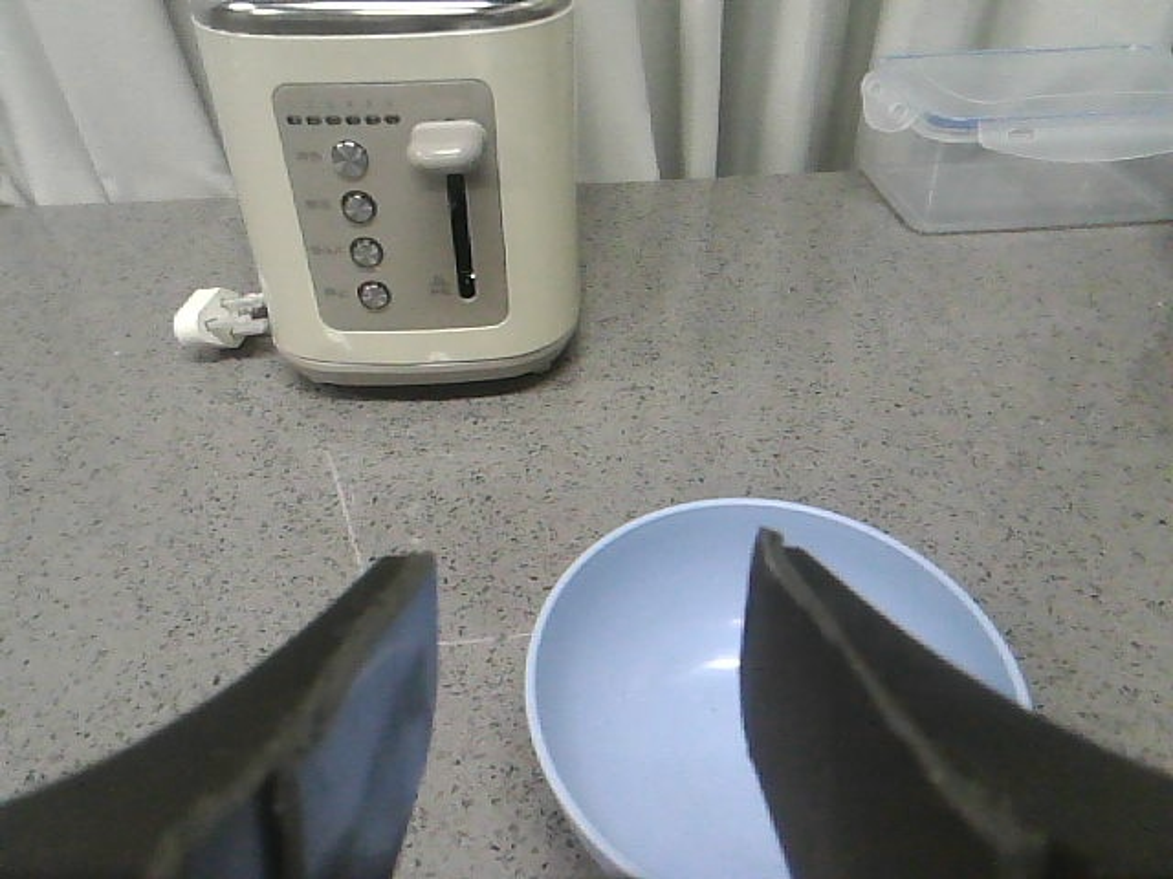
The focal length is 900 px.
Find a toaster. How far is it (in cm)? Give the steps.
Pixel: (396, 132)
Edge pixels: (238, 194), (573, 184)
Size in the image = sqrt((573 - 238)**2 + (194 - 184)**2) = 335 px
Physical size ~ 14.0 cm
Distance from the camera = focal length * physical size / size in the image = 900 * 14.0 / 335 = 37.6 cm
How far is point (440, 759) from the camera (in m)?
0.29
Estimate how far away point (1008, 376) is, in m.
0.45
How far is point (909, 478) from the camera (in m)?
0.39
